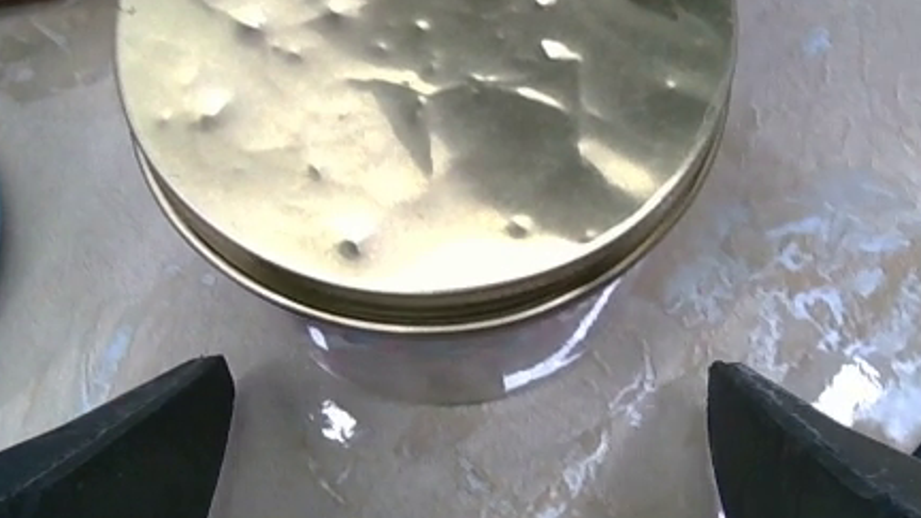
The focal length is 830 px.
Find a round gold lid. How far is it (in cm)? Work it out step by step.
Pixel: (423, 94)
Edge pixels: (118, 56), (732, 56)
Apparent span = 732 - 118 = 614 px
True span: about 7.8 cm
Distance = focal length * true span / apparent span = 830 * 7.8 / 614 = 10.5 cm
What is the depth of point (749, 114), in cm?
18.3
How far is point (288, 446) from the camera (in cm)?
15.3
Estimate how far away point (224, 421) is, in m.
0.146
